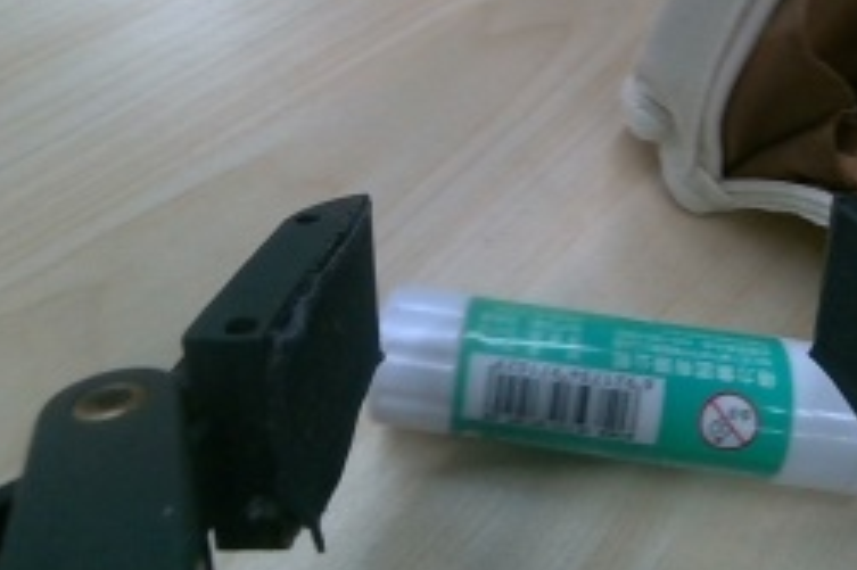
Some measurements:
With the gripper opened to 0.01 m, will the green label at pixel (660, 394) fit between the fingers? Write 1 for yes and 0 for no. 0
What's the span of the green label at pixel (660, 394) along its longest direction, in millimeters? 59 mm.
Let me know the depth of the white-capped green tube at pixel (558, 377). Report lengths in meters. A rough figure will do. 0.13 m.
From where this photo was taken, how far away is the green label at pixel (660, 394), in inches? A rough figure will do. 5 in.
